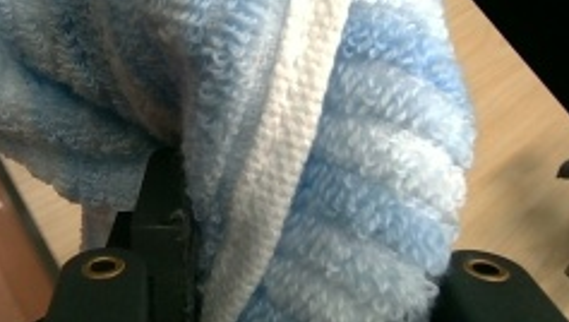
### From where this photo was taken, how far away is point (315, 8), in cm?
~7.0 centimetres

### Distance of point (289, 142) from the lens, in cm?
~7.1 centimetres

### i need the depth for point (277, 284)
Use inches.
~2.9 inches

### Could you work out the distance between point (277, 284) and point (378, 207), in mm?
~17 millimetres

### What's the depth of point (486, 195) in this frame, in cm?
~46.4 centimetres

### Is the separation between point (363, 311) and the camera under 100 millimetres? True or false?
True

